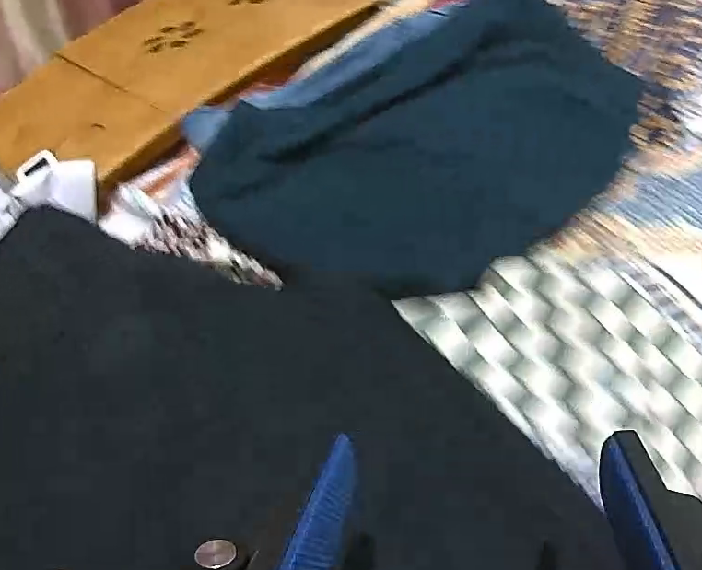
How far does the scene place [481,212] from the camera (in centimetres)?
35.2

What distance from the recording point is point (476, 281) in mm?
293

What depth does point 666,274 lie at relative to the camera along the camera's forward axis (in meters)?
0.26

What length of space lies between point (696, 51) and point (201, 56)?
1.742 feet

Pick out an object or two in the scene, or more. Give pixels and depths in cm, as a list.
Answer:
- pants (168, 415): 21.8 cm
- dark teal garment (426, 157): 39.1 cm

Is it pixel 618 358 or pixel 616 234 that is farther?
pixel 616 234

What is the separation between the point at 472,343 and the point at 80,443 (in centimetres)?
17.9

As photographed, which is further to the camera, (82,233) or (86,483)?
(82,233)

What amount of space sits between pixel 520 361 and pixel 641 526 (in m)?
0.17

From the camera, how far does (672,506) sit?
0.08 metres

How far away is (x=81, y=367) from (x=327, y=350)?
0.408 feet

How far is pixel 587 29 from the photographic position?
1.636 feet

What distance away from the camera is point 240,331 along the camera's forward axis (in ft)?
0.81

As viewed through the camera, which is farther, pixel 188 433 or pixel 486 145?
pixel 486 145

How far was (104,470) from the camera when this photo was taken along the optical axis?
0.660ft

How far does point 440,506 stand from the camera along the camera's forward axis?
17.1 centimetres

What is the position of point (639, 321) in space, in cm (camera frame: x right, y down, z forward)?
(13.5, 1.7, 24.4)

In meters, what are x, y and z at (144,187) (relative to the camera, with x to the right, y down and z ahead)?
(-0.206, -0.095, 0.531)
